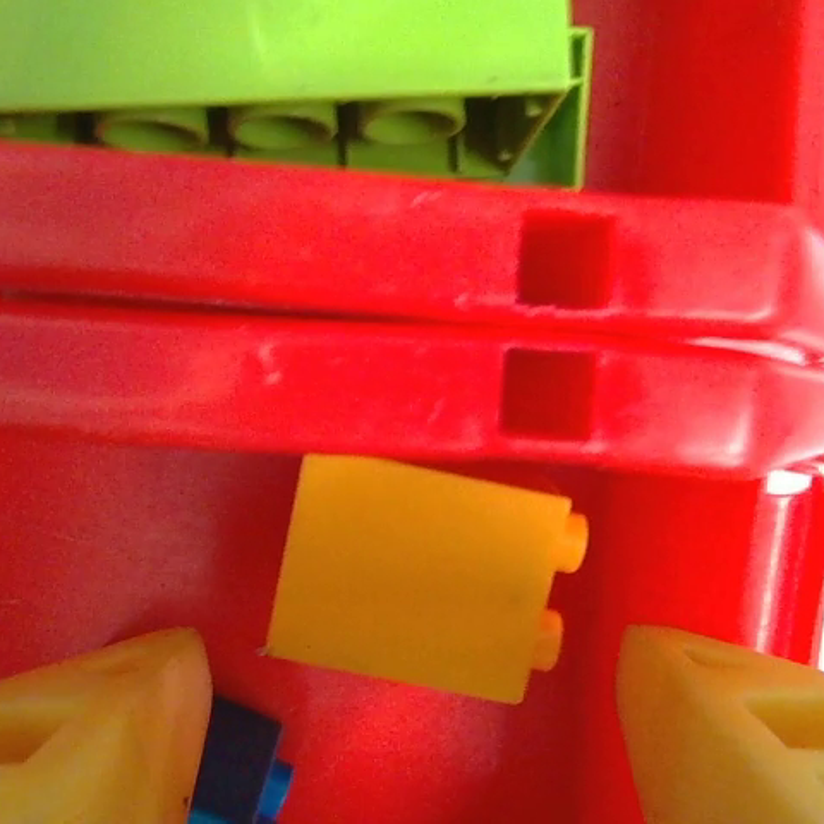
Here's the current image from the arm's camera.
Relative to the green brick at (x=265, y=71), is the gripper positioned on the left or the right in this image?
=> right
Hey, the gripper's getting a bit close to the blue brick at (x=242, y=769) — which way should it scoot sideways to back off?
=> right
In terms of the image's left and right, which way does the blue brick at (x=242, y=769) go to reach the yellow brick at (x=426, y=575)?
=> right
